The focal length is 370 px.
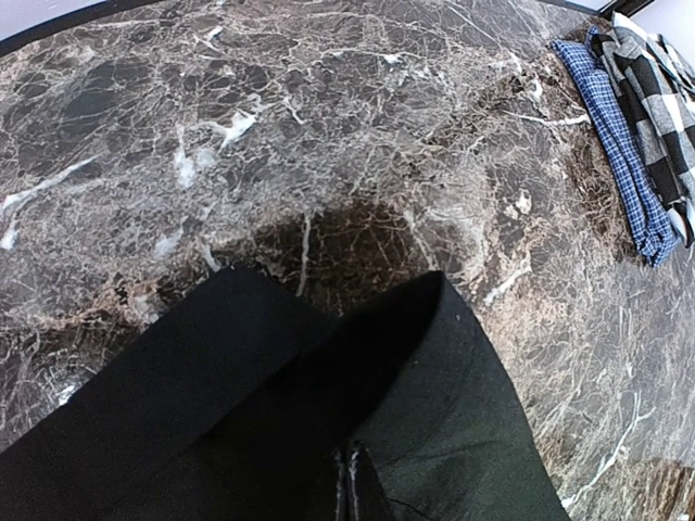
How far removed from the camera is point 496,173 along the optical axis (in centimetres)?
19.1

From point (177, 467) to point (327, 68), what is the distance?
180 mm

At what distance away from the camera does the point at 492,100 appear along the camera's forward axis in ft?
0.667

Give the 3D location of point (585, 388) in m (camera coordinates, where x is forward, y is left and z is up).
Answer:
(0.192, -0.158, -0.080)

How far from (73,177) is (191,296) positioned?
7.0 cm

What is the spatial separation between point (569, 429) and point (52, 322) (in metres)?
0.269

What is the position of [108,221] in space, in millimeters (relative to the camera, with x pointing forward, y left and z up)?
(120, 85, 15)

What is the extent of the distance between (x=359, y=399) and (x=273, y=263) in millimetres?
59

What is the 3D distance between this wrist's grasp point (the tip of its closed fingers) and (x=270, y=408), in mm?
36

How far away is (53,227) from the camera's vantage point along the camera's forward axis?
11.2 cm

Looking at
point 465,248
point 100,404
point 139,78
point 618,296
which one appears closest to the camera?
point 100,404

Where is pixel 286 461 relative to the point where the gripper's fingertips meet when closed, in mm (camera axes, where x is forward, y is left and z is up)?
(22, 20, -15)

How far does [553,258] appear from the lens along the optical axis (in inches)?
7.74

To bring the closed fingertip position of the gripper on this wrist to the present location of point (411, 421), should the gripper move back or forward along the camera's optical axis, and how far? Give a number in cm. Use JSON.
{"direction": "forward", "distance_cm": 3.1}

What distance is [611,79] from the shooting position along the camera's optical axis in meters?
0.237

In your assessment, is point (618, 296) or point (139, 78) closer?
point (139, 78)

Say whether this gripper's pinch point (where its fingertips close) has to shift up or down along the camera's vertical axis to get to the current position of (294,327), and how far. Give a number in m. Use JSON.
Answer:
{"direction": "up", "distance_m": 0.032}

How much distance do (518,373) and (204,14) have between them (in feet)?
0.792

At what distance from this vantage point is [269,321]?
119 millimetres

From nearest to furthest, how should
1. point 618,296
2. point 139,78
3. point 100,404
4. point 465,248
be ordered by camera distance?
point 100,404, point 139,78, point 465,248, point 618,296

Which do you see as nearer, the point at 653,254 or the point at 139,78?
the point at 139,78

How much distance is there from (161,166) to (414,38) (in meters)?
0.160

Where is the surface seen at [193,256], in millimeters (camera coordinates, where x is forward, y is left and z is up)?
(130, 53, 2)

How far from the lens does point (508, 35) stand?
231 mm

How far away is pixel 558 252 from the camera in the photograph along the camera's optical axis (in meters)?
0.199

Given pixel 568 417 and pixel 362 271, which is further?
pixel 568 417

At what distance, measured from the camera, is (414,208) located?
0.166 metres
